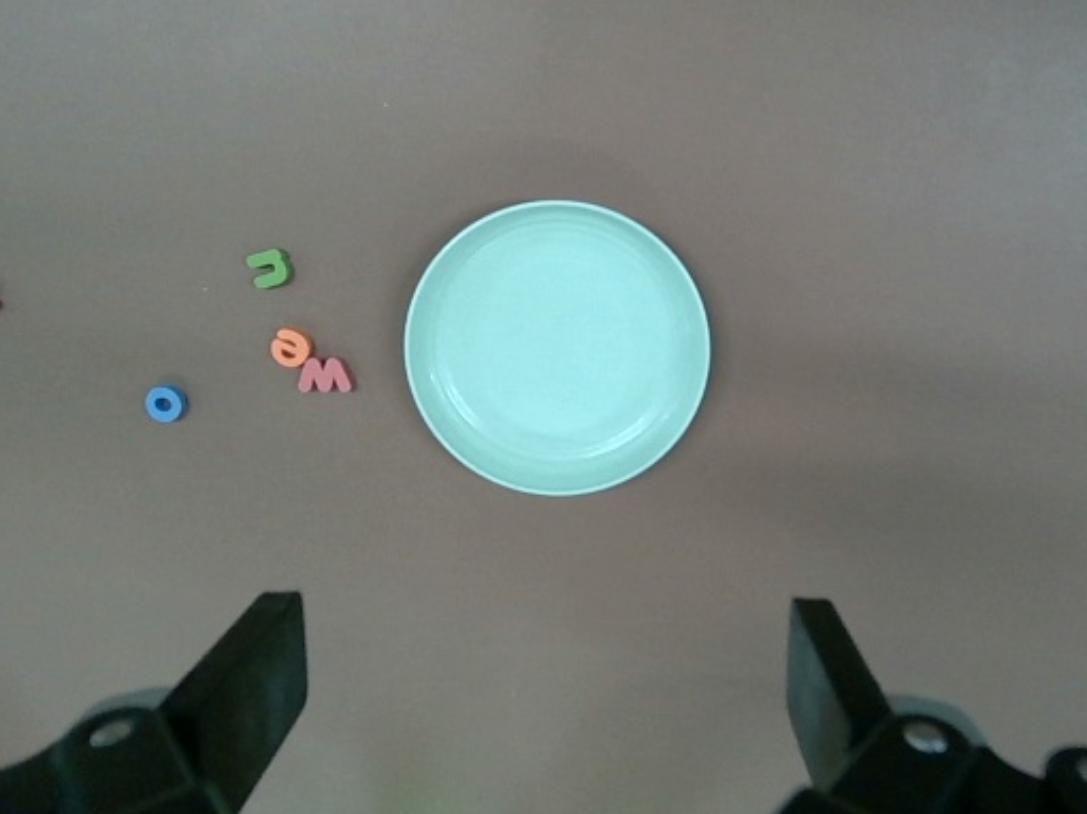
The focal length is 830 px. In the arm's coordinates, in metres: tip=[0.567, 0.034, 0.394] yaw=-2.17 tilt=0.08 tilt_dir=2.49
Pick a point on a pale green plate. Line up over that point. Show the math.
Pale green plate: pixel (557, 348)
Spot straight below the gripper: (588, 294)
Error right in the image: about -0.021 m
Error up in the image: about -0.038 m
Image right, in the arm's axes = (cos(yaw), sin(yaw)) = (cos(-2.17), sin(-2.17)) = (-0.564, -0.826)
Image up, in the arm's axes = (-sin(yaw), cos(yaw)) = (0.826, -0.564)
Move = error right * image right + error up * image up = -0.021 * (-0.564, -0.826) + (-0.038) * (0.826, -0.564) = (-0.020, 0.039) m
Target = tip + move = (0.567, 0.034) + (-0.020, 0.039) = (0.547, 0.073) m
Distance to move = sqrt((-0.020)^2 + 0.039^2) = 0.044 m
Already lined up (within 0.02 m)? 0.044 >= 0.02, so no
